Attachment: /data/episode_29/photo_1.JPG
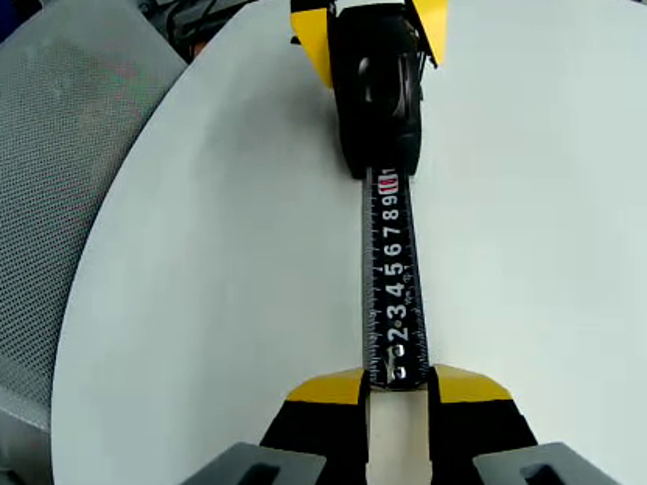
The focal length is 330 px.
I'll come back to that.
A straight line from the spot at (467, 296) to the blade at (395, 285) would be 35 mm long.
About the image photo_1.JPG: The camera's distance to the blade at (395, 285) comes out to 136 mm.
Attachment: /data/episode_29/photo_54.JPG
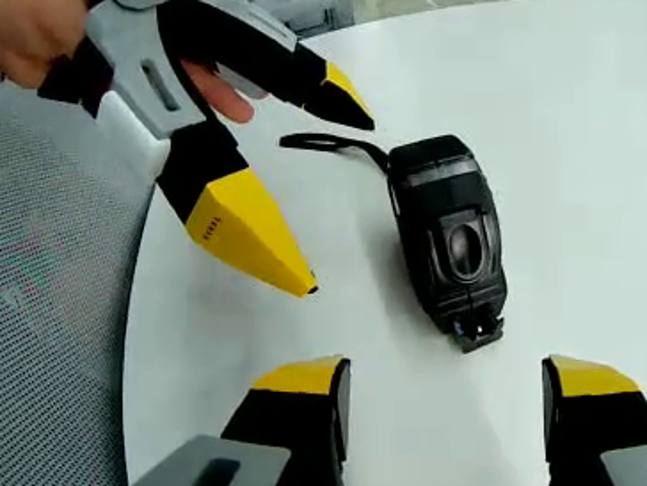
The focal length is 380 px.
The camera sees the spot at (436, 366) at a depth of 192 mm.
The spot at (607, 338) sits 162 mm from the camera.
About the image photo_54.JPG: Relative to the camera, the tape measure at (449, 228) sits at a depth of 166 mm.
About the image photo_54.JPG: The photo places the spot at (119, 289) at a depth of 316 mm.
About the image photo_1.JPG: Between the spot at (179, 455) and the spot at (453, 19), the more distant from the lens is the spot at (453, 19).
